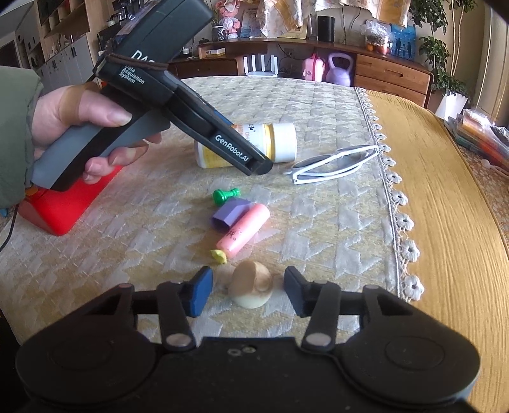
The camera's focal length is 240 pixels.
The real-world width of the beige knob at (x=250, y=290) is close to 27 millimetres.
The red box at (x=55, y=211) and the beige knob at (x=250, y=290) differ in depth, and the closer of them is the beige knob.
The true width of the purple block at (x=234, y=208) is 19 millimetres.
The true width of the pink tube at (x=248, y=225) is 16 millimetres.
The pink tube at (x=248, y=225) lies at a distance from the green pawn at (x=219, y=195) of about 46 millimetres.
